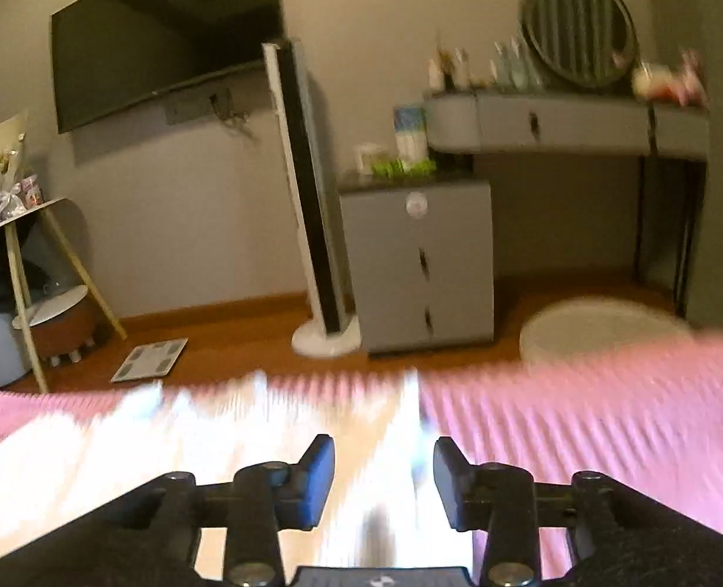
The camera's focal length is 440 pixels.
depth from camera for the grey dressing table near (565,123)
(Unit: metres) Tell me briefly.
1.03 m, roughly.

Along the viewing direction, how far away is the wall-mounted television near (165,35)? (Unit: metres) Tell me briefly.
I'd say 1.29 m.

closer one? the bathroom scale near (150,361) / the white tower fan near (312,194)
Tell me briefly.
The white tower fan, by the look of it.

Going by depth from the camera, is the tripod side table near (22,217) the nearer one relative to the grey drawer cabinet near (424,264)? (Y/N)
N

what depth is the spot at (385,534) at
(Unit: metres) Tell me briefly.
Its depth is about 0.18 m.

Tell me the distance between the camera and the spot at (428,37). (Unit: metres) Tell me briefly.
The camera is 1.27 m from the spot at (428,37).

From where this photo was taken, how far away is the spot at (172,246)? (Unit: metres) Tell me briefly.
The camera is 1.68 m from the spot at (172,246).

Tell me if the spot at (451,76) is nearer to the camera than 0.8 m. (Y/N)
N

